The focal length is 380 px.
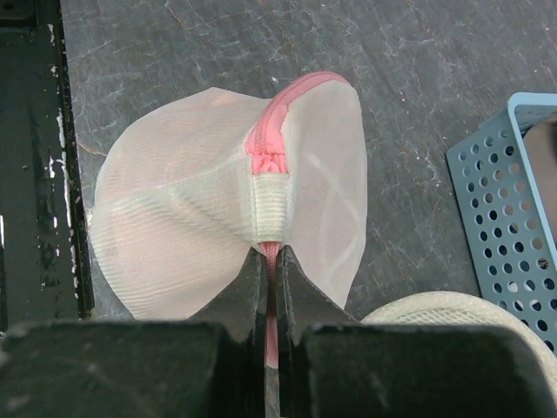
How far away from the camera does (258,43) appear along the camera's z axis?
0.33m

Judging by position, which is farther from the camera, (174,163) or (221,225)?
(174,163)

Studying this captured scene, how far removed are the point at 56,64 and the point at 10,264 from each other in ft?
0.47

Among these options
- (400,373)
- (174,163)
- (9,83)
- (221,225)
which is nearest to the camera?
(400,373)

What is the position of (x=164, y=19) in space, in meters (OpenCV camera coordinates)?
(-0.094, -0.156, 0.309)

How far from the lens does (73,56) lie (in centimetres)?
27.8

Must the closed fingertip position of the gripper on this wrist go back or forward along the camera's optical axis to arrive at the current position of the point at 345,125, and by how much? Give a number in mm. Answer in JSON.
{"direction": "forward", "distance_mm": 42}

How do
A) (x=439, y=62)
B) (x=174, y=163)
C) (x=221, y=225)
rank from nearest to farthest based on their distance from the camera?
1. (x=221, y=225)
2. (x=174, y=163)
3. (x=439, y=62)

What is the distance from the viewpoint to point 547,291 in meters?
0.27

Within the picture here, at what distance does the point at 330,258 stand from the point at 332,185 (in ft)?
0.11

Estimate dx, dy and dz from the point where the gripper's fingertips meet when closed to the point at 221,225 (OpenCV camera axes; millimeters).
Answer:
(-21, -11, 3)

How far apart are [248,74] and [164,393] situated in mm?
318

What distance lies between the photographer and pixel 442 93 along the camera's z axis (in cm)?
38.7

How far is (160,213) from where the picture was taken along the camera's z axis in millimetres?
178

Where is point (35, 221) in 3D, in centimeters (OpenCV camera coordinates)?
(-15.7, 0.8, 24.1)

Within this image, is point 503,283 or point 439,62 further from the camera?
point 439,62

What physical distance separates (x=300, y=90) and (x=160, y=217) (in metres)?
0.09

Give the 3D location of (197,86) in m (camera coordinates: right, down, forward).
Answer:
(-0.065, -0.098, 0.303)

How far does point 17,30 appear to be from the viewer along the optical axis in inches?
10.52

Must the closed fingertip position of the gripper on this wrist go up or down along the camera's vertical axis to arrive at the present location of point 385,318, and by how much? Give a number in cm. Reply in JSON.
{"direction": "down", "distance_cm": 5.8}

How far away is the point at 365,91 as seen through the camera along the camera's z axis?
1.166 feet

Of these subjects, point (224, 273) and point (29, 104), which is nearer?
point (224, 273)

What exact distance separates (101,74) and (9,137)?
0.08 m

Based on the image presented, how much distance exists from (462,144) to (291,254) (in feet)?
0.91

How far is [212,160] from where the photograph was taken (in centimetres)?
16.6

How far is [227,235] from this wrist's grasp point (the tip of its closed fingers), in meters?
0.02

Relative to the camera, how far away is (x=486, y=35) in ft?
1.42
